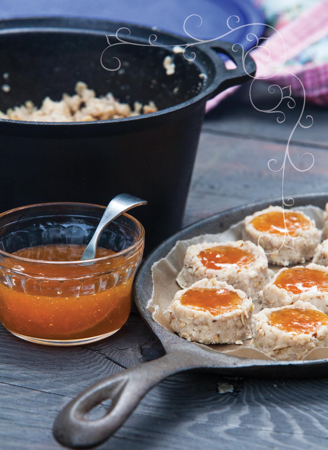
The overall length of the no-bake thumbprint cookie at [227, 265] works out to 6 cm.
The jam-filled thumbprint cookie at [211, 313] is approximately 5 cm in width.
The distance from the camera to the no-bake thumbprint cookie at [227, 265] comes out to 53 cm.
